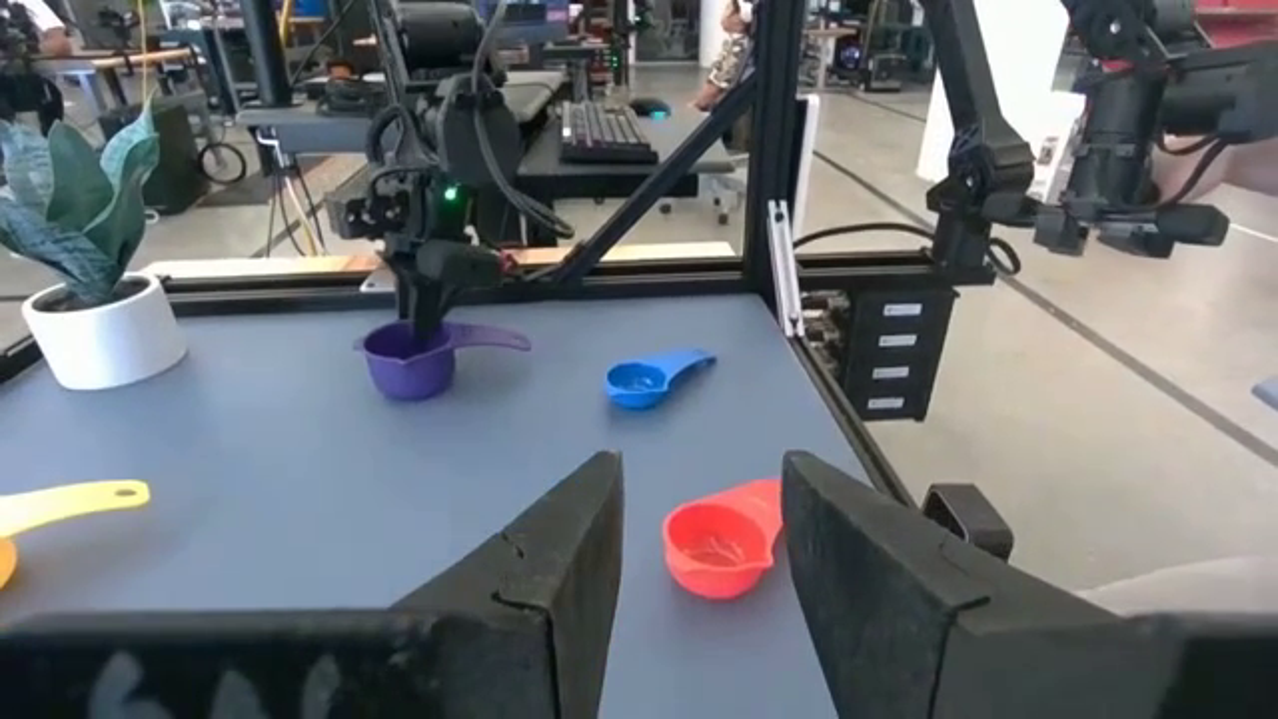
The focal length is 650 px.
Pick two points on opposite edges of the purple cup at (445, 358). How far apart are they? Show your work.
True size ≈ 6.1 cm
Edge pixels: (445, 324), (445, 390)
Size in the image = 390 - 324 = 66 px
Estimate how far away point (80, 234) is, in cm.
52.8
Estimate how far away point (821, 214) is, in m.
3.621
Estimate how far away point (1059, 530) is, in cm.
169.9
